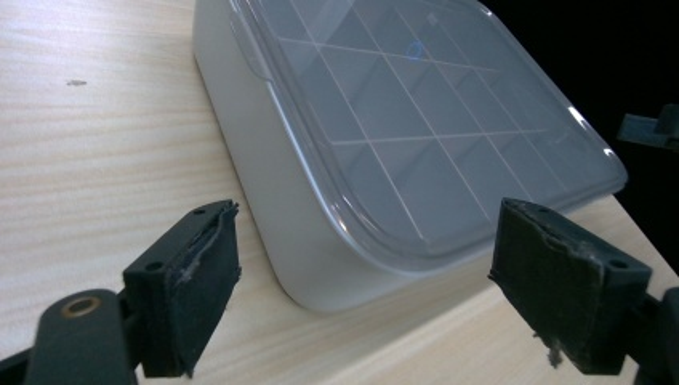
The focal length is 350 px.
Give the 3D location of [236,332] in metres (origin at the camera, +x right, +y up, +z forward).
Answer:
(-0.049, -0.067, 0.166)

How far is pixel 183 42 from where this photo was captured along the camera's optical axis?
9.90 inches

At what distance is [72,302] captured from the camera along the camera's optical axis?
0.06 meters

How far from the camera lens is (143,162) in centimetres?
18.8

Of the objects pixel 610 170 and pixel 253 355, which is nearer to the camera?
pixel 253 355

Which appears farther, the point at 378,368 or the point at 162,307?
the point at 378,368

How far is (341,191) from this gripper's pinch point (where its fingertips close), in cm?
2.6

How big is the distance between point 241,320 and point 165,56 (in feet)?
0.60

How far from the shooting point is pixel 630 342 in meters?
0.07

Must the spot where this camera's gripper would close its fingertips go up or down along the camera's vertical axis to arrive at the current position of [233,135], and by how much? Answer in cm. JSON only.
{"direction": "up", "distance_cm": 4.1}

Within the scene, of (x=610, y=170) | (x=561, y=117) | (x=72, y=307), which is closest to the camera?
(x=72, y=307)

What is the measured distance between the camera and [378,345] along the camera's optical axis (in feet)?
0.65

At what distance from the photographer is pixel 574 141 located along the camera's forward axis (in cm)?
29.3

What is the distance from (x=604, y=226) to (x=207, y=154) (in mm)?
477

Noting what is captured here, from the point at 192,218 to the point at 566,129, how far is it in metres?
0.32

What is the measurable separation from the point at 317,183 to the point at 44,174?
0.439 feet

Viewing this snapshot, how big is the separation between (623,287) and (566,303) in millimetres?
12

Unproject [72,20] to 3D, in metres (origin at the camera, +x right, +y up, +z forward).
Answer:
(-0.167, 0.108, 0.215)

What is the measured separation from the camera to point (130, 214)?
0.17m

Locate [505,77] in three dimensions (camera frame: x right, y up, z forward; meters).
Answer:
(0.150, 0.104, 0.313)

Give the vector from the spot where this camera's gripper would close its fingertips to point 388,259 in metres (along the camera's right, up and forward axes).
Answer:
(0.009, -0.018, 0.020)

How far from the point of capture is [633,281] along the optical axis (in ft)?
0.20

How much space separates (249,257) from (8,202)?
4.20 inches

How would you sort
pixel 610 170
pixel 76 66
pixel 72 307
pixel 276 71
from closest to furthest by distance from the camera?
1. pixel 72 307
2. pixel 276 71
3. pixel 76 66
4. pixel 610 170

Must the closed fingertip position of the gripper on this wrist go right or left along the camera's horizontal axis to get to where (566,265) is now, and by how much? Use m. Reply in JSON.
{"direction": "right", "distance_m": 0.037}

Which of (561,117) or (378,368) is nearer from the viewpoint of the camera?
(378,368)

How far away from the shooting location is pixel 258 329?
0.563ft
